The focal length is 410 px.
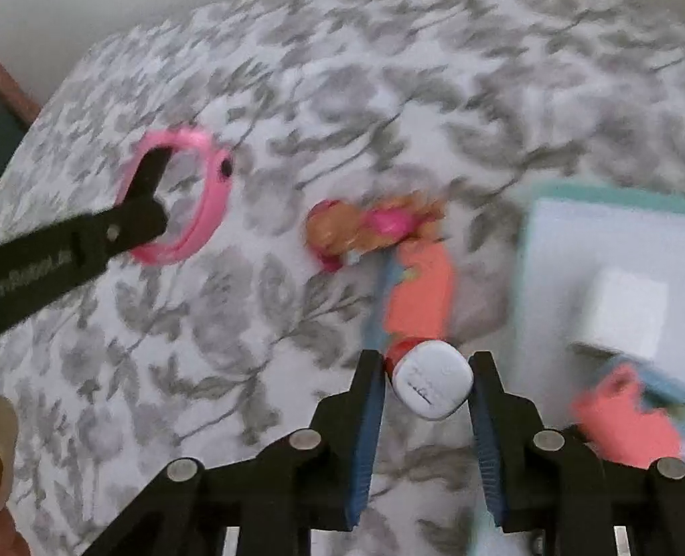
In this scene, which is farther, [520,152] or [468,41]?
[468,41]

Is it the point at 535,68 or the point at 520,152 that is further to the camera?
the point at 535,68

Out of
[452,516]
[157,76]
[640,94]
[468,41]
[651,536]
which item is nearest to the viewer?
[651,536]

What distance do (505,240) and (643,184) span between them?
0.333ft

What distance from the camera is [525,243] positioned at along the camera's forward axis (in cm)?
18.9

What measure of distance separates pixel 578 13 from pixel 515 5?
0.061 meters

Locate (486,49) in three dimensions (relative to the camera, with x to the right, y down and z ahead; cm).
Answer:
(11.1, -18.7, 28.5)

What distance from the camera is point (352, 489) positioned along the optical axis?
7.3 centimetres

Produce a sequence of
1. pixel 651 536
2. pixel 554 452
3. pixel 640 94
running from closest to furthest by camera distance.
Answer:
1. pixel 651 536
2. pixel 554 452
3. pixel 640 94

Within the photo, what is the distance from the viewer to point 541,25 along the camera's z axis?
0.278 m

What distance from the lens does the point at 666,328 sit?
0.169 meters

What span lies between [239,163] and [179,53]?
0.276m

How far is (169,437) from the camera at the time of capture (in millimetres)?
254

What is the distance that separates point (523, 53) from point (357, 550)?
1.202 feet

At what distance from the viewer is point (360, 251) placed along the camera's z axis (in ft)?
0.776

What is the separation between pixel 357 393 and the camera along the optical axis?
0.321ft

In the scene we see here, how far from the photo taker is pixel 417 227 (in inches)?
8.80

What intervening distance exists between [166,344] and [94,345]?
0.308ft

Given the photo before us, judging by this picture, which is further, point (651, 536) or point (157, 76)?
point (157, 76)

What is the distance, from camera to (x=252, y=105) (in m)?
0.348

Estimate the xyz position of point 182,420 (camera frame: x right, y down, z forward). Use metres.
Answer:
(-0.112, 0.096, 0.255)

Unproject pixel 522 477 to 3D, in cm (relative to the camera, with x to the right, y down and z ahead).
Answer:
(3.3, 3.9, 6.7)

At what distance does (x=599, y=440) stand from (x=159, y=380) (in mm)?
274
